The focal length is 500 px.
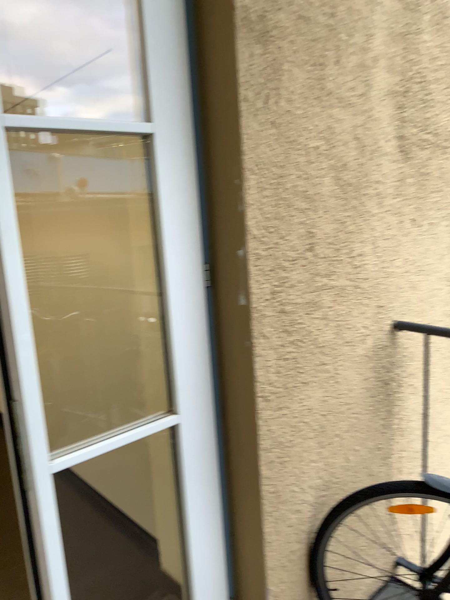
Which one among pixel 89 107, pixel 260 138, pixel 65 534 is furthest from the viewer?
pixel 65 534

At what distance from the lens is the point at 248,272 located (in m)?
1.35

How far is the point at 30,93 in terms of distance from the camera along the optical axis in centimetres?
249

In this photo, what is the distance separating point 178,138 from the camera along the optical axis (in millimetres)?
1325

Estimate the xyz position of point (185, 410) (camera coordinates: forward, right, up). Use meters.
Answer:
(1.42, -0.11, -0.33)

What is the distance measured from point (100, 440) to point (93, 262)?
1.20m

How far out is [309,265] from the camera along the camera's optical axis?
150 cm

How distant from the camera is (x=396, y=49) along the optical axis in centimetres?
169

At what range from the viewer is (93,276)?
2.31 meters

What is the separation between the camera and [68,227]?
2449 mm

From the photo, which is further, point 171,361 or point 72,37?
point 72,37

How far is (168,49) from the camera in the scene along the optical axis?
128 cm

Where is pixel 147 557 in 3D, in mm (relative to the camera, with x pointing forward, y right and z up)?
(2176, -333, -1154)

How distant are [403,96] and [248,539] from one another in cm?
156

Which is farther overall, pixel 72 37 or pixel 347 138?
pixel 72 37

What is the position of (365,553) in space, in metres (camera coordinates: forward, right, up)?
(1.85, 0.53, -0.97)

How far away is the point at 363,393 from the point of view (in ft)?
5.77

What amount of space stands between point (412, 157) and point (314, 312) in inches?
29.7

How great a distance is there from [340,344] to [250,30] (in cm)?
97

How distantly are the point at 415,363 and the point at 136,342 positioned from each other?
112cm

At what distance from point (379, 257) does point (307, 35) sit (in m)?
0.76

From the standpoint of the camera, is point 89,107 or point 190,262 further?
point 89,107

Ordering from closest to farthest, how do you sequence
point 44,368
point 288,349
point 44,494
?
1. point 44,494
2. point 288,349
3. point 44,368
